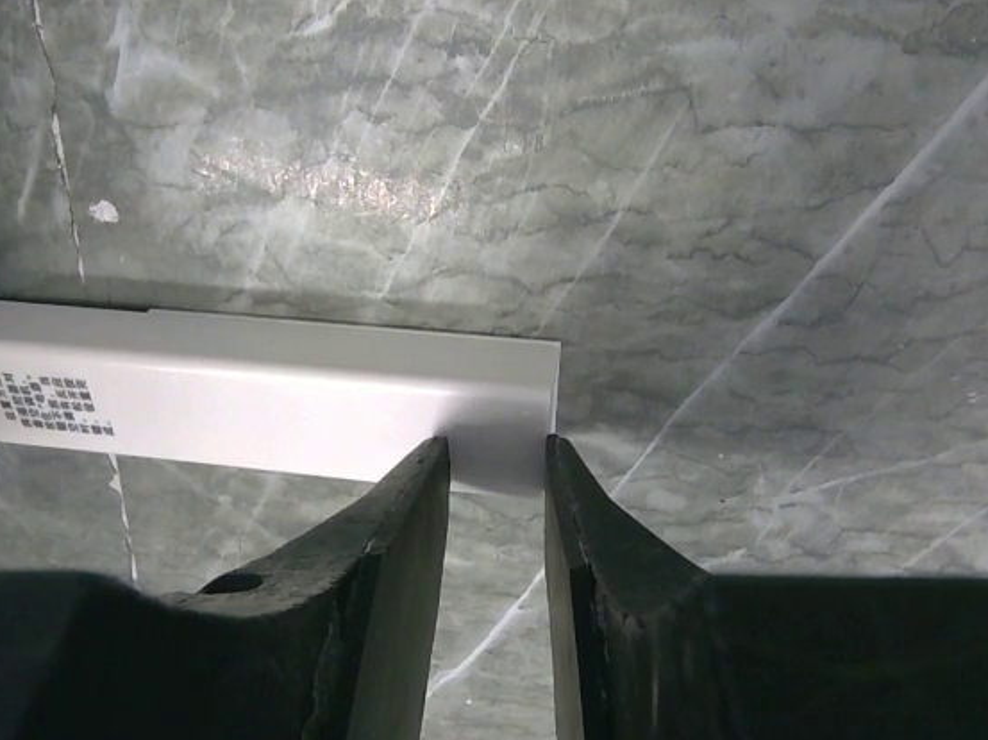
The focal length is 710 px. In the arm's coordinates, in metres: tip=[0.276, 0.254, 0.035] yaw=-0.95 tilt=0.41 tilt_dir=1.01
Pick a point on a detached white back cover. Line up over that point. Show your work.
Detached white back cover: pixel (256, 394)
Spot straight below the gripper: (492, 451)
Offset right in the image ≈ -0.050 m
Offset up in the image ≈ 0.011 m
Image right, in the arm's axes = (cos(yaw), sin(yaw)) = (cos(-0.95), sin(-0.95)) = (0.582, -0.813)
Image up, in the arm's axes = (-sin(yaw), cos(yaw)) = (0.813, 0.582)
Move = offset right * image right + offset up * image up = -0.050 * (0.582, -0.813) + 0.011 * (0.813, 0.582) = (-0.020, 0.047) m
New position = tip + move = (0.276, 0.254) + (-0.020, 0.047) = (0.256, 0.301) m
Distance to move = sqrt((-0.020)^2 + 0.047^2) = 0.051 m
Already lined up (within 0.02 m)? 0.051 >= 0.02, so no
